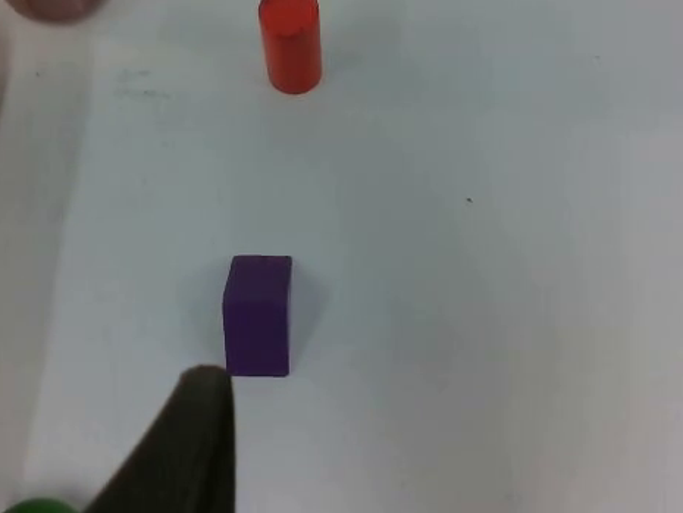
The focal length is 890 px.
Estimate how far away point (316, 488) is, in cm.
39.5
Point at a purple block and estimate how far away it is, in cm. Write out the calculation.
Pixel: (259, 278)
Edges: (255, 376), (258, 257)
Size in pixels = √((258 - 255)² + (376 - 257)²) = 119 px
Real size ≈ 5.7 cm
Depth = focal length × real size / size in pixels = 890 × 5.7 / 119 = 42.6 cm
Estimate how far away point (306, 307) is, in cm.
43.0
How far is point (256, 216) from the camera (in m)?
0.452
